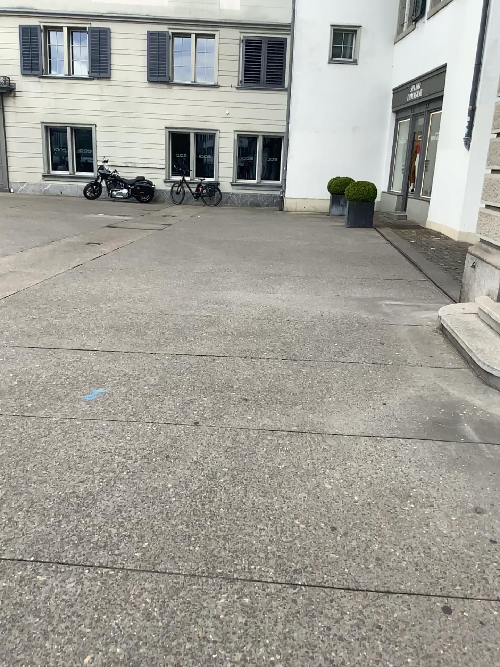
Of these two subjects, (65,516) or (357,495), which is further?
(357,495)

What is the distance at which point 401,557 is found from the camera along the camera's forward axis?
2031 millimetres

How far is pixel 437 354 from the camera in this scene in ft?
13.7

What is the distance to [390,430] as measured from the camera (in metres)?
3.02

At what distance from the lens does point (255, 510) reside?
229cm

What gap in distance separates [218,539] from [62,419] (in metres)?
1.33

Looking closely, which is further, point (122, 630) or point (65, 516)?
point (65, 516)

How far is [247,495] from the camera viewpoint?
7.85 ft

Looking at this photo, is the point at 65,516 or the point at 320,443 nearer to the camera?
the point at 65,516

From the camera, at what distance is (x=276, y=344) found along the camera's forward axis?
14.3ft

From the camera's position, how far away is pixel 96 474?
251 cm

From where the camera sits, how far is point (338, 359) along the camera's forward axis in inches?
159

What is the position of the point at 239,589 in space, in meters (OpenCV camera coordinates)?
(-0.03, 0.89, 1.87)

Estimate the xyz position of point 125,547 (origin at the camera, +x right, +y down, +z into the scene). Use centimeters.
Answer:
(-46, 82, 205)

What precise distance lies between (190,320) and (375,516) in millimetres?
2997

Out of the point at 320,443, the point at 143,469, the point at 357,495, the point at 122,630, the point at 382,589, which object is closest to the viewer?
the point at 122,630

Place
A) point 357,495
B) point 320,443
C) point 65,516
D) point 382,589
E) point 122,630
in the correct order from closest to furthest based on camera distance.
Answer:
1. point 122,630
2. point 382,589
3. point 65,516
4. point 357,495
5. point 320,443

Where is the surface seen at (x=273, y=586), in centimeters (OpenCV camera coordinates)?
(8, 88, 188)

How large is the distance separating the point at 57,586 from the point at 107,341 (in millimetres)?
2650

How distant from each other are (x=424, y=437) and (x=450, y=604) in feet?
3.91

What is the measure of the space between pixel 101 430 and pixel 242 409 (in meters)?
0.80

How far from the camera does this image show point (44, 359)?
391 centimetres

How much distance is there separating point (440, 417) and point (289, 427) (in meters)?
0.90
